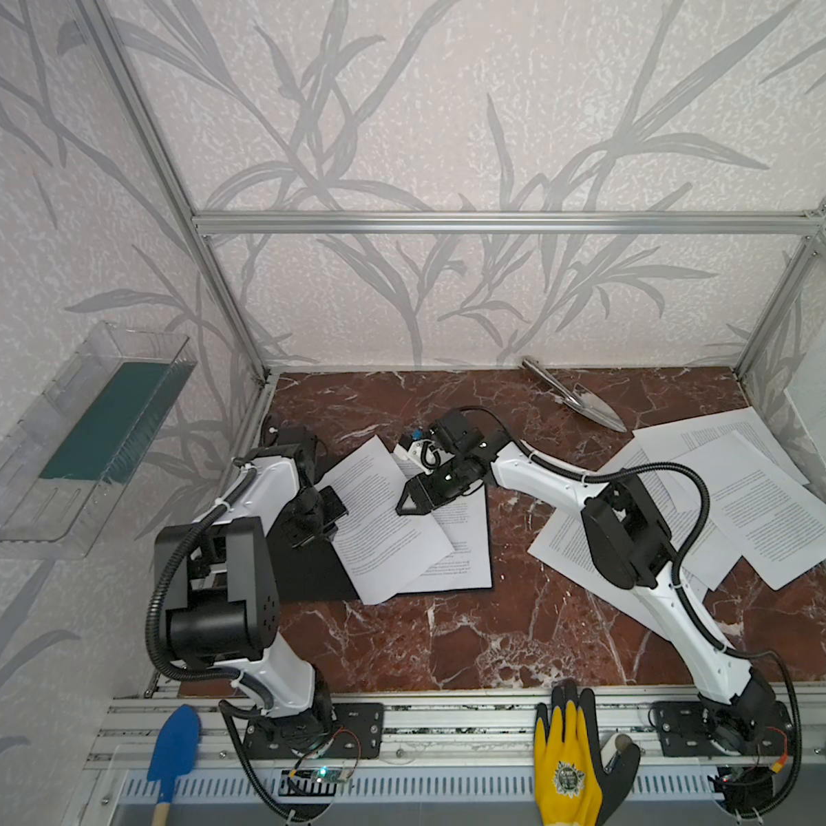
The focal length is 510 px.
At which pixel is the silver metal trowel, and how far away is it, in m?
(579, 398), 1.172 m
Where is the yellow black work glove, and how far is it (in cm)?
(568, 754), 71.9 cm
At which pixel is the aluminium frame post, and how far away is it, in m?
(258, 368), 1.233 m
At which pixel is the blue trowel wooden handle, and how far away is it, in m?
(175, 752), 0.741 m
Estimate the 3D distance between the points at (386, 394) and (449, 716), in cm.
68.5
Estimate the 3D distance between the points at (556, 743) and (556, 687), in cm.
7.9
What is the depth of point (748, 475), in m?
1.052
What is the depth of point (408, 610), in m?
0.874
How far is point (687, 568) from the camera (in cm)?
92.2
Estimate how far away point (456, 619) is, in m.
0.866
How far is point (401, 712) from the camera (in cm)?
78.6
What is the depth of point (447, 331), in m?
1.195
